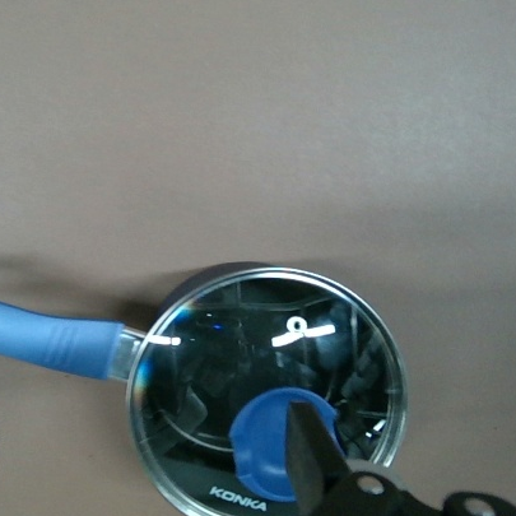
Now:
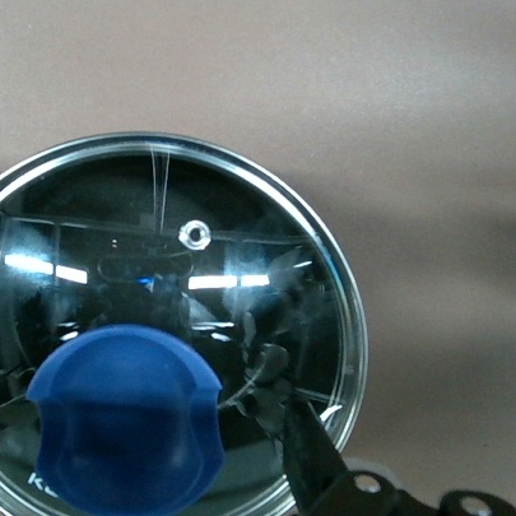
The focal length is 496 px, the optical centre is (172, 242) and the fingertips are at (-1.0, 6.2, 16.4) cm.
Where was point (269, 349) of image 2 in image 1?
[347, 389]
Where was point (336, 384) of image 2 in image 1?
[390, 401]
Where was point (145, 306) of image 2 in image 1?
[275, 372]
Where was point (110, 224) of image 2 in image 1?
[238, 323]
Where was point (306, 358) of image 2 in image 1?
[370, 391]
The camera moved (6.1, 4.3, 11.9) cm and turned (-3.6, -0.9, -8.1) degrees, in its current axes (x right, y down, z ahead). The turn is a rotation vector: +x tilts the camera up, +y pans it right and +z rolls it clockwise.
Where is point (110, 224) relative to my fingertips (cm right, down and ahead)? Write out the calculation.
In image 1: (238, 323)
Lens distortion: small
Without the rotation = (238, 323) rotated by (3.6, 0.9, 8.1) degrees = (235, 300)
Parallax in x = 235 − 110 = 125 px
Pixels from centre = 235 − 172 = 63 px
Depth = (focal length × move right − pixels from centre × move ahead) ÷ parallax = (496 × 6.1 − 63 × 11.9) ÷ 125 = (3025.6 − 749.7) ÷ 125 = 2275.9 ÷ 125 = 18.2 cm
Right of the camera = (x − centre x) × depth ÷ focal length = (110 − 172) × 18.2 ÷ 496 = -2.3 cm
Down from the camera = (y − centre y) × depth ÷ focal length = (224 − 242) × 18.2 ÷ 496 = -0.7 cm
Offset = (right, down, depth) − fingertips = (-2.3, -0.7, 18.2) − (-1.0, 6.2, 16.4) = (-1.3, -6.9, 1.8) cm
Would closing now pinch that exact spot? no
